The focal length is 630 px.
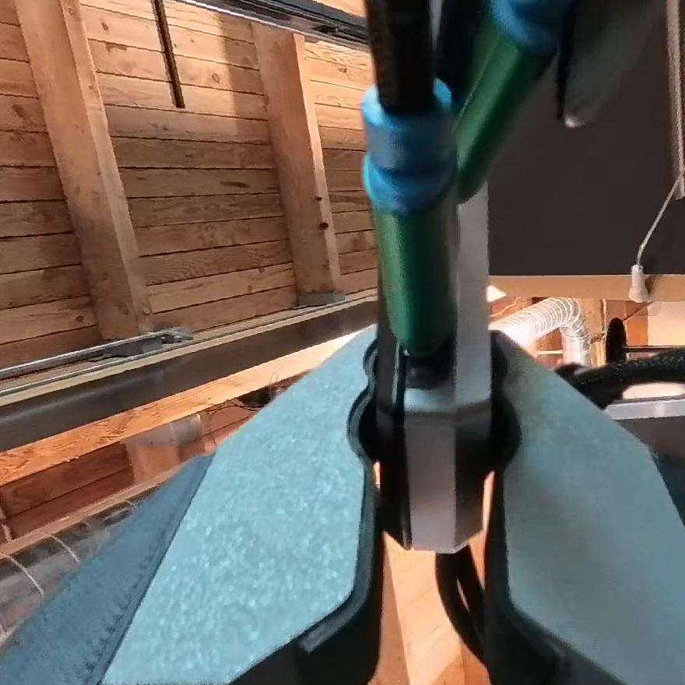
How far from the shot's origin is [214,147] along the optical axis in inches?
135.11

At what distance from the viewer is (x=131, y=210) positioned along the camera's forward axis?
10.038ft

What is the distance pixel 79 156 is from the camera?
2.71 metres

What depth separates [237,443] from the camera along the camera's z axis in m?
0.10

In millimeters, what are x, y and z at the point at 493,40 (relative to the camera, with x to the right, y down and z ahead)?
(21, -39, 83)

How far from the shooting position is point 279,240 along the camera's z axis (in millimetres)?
3759

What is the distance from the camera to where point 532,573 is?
7.1 centimetres

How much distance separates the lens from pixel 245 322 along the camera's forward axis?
342.6 centimetres

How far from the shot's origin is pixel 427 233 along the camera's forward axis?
0.245ft

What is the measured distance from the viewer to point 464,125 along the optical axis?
90 millimetres
